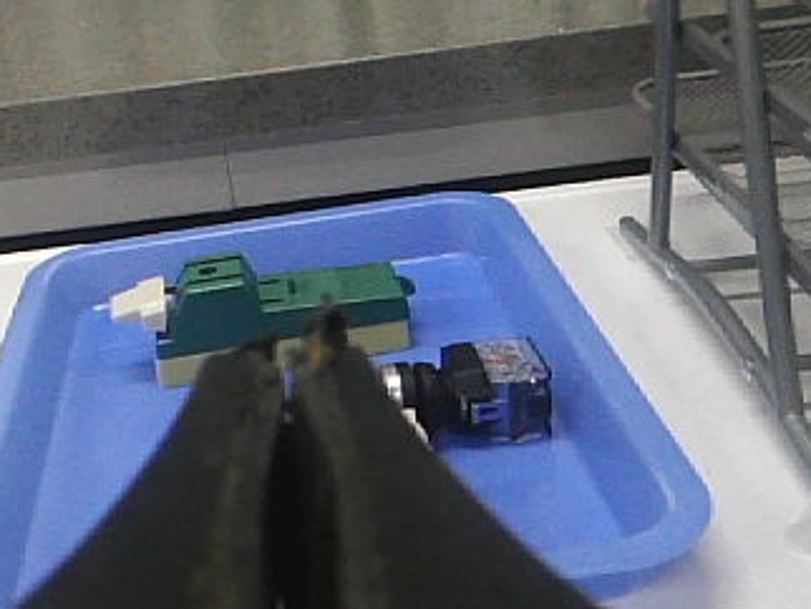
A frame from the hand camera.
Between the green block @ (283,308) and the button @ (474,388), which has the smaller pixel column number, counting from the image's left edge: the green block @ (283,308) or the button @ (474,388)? the green block
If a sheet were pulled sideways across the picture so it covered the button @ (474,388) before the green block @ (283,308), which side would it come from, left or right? right
